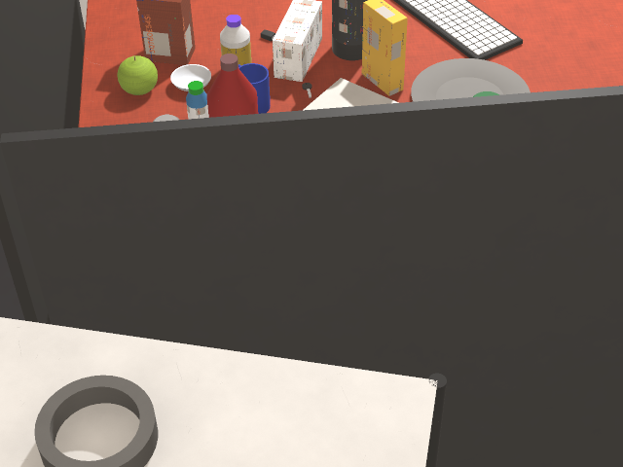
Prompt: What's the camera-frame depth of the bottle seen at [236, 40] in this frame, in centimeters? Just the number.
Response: 226

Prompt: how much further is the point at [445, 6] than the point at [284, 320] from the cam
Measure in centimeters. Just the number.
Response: 64

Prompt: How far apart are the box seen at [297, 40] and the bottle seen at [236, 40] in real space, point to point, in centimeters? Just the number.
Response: 13

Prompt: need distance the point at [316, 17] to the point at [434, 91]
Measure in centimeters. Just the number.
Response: 30

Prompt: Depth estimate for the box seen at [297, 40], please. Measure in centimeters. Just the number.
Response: 226

